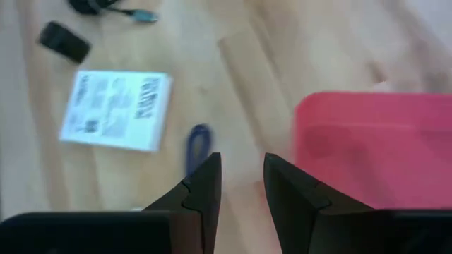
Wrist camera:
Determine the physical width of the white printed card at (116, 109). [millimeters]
84 millimeters
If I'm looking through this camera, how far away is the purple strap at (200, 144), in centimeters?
23.5 centimeters
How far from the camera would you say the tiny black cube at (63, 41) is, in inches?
10.3 inches
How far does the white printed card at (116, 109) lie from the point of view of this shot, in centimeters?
24.3 centimeters
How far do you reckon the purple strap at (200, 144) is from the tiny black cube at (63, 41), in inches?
7.8 inches
